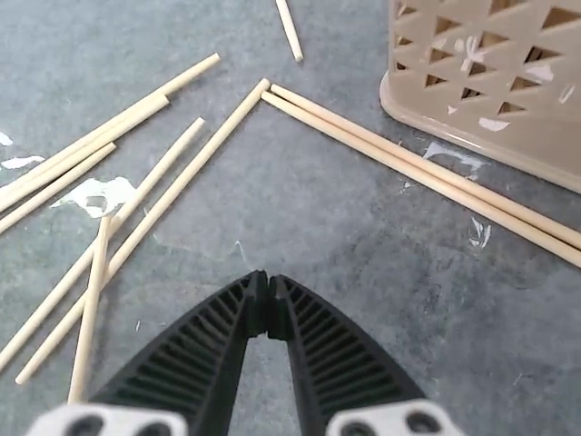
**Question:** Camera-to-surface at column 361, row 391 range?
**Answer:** That's 83 mm.

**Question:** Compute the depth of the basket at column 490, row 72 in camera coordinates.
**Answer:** 147 mm, roughly.

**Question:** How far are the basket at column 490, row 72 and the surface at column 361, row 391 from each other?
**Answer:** Somewhere around 122 mm.

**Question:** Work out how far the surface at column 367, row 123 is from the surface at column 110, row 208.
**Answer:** Just about 143 mm.

